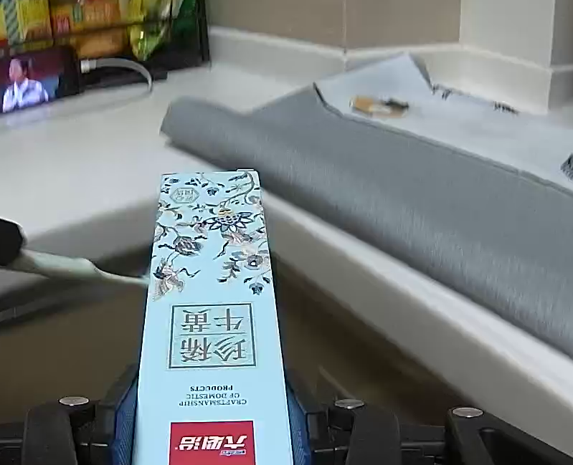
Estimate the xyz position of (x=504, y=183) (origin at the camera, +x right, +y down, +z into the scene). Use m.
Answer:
(0.172, -0.039, 0.397)

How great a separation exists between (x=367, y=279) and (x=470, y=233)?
6.5 cm

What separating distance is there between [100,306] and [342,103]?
33.1 cm

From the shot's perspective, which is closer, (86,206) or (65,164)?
(86,206)

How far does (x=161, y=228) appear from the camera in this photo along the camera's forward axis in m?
0.17

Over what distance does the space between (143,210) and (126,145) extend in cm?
13.3

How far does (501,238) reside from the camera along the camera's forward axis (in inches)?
11.68

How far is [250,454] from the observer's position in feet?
0.36

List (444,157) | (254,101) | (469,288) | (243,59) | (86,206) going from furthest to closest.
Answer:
(243,59), (254,101), (444,157), (86,206), (469,288)

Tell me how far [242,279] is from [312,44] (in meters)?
0.55

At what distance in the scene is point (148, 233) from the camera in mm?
395

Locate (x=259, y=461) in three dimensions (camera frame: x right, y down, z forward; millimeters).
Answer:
(-5, 50, 109)

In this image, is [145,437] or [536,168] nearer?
[145,437]

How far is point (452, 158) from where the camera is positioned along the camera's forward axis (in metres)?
0.44

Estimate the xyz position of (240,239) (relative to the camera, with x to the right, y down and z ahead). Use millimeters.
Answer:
(-14, 2, 167)

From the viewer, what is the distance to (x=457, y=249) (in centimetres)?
27.9

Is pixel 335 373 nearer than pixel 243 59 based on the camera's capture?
Yes

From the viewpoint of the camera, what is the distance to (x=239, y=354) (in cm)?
13.3

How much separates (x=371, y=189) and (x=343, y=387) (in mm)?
159

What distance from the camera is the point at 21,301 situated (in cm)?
36.1

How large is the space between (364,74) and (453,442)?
0.56 m

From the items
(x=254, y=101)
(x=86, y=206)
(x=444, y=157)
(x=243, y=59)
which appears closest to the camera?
(x=86, y=206)

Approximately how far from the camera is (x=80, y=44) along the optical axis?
684 millimetres
